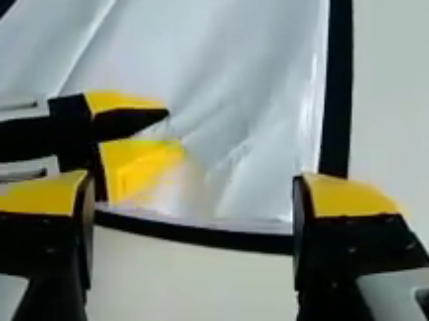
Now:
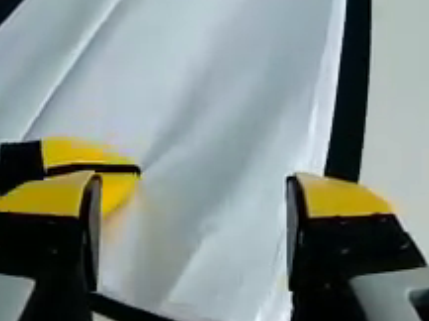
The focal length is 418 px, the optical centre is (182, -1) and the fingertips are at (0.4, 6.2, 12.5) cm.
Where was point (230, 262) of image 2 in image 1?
[260, 186]
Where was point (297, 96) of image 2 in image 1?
[297, 58]
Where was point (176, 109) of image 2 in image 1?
[190, 76]
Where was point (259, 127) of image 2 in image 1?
[268, 84]
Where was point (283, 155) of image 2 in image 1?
[289, 109]
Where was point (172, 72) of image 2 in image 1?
[184, 43]
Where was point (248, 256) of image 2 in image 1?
[274, 180]
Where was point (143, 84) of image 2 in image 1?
[161, 51]
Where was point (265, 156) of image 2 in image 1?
[276, 107]
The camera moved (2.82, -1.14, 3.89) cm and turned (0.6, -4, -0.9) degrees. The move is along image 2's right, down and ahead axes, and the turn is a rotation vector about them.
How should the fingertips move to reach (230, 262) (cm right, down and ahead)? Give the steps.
Same point in image 1: (260, 186)
Lens distortion: too large to triangulate
Depth by eye ≈ 13.6 cm
Right of the camera ≈ 1.8 cm
Down from the camera ≈ 10.0 cm
Offset = (right, down, depth) - fingertips = (1.8, 10.0, 13.6) - (0.4, 6.2, 12.5) = (1.4, 3.8, 1.1) cm
Between the fingers? no
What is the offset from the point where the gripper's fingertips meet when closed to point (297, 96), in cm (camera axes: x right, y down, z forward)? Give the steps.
Same point in image 1: (297, 58)
Lens distortion: small
With the camera's turn undone = (297, 58) rotated by (-0.6, 4, 0.9) degrees = (328, 66)
Disparity in x = 328 - 297 = 31 px
Pixels from centre = 328 - 182 = 146 px
Depth = (focal length × move right - pixels from centre × move ahead) / disparity = (418 × 2.82 - 146 × 3.89) / 31 = (1178.76 - 567.94) / 31 = 610.82 / 31 = 19.7 cm
Right of the camera ≈ 5.7 cm
Down from the camera ≈ 4.8 cm
Offset = (right, down, depth) - fingertips = (5.7, 4.8, 19.7) - (0.4, 6.2, 12.5) = (5.3, -1.4, 7.2) cm
Between the fingers? no
